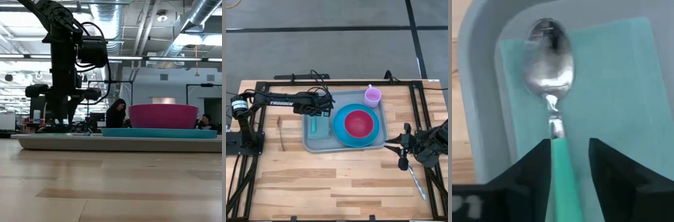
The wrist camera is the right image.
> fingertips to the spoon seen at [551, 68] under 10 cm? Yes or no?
Yes.
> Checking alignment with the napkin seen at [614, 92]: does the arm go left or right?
Right.
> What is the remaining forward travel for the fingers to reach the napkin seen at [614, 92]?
5.4 cm.
